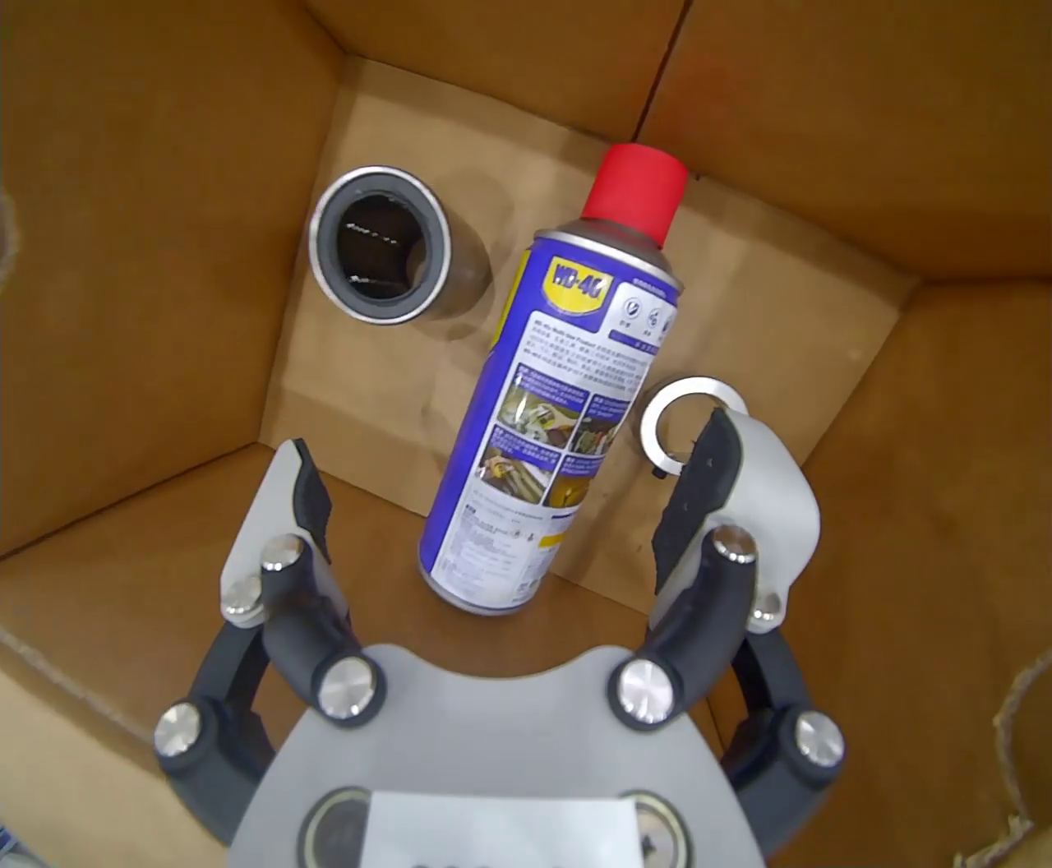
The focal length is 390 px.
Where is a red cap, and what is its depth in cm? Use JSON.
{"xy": [636, 196], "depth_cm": 13.6}
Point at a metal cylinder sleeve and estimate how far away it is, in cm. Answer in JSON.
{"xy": [381, 245], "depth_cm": 15.5}
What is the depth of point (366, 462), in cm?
23.2
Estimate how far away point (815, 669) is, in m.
0.143
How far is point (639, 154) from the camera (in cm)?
13.3
